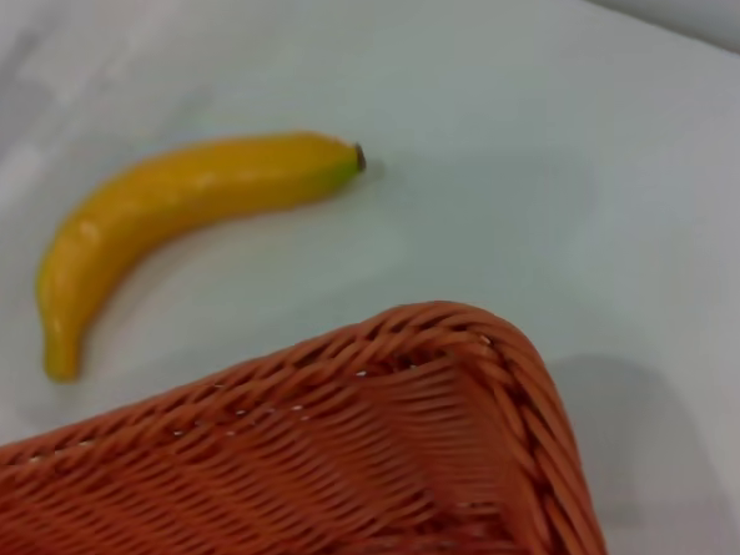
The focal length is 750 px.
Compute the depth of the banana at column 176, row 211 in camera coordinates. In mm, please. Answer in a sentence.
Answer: Seen from the camera, the banana at column 176, row 211 lies at a depth of 354 mm.
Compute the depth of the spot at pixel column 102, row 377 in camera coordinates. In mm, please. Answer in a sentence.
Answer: Seen from the camera, the spot at pixel column 102, row 377 lies at a depth of 365 mm.
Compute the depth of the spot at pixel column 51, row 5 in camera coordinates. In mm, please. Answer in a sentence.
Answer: Seen from the camera, the spot at pixel column 51, row 5 lies at a depth of 507 mm.
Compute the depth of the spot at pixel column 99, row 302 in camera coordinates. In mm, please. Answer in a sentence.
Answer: Seen from the camera, the spot at pixel column 99, row 302 lies at a depth of 371 mm.
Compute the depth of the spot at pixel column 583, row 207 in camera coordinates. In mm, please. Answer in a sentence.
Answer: Seen from the camera, the spot at pixel column 583, row 207 lies at a depth of 335 mm.
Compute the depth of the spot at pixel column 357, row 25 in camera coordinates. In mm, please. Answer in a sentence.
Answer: Seen from the camera, the spot at pixel column 357, row 25 lies at a depth of 425 mm.
